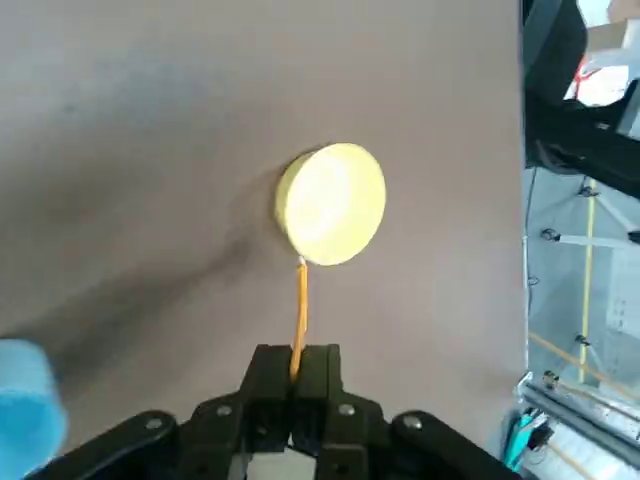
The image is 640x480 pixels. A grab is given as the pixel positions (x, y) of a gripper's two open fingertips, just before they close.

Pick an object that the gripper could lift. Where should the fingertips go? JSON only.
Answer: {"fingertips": [[285, 271], [299, 217]]}

